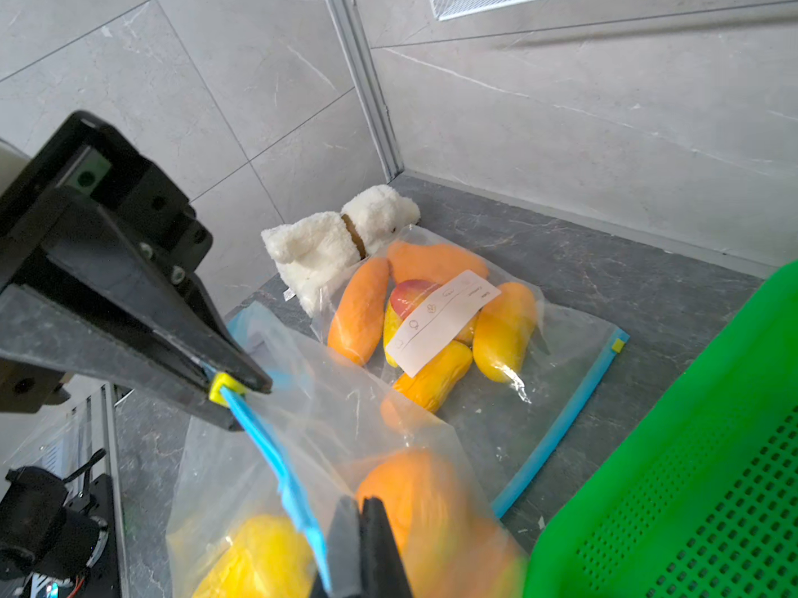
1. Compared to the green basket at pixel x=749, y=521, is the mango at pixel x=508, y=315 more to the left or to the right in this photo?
left
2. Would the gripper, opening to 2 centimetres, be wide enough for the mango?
nope
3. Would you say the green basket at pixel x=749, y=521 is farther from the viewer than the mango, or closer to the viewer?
closer
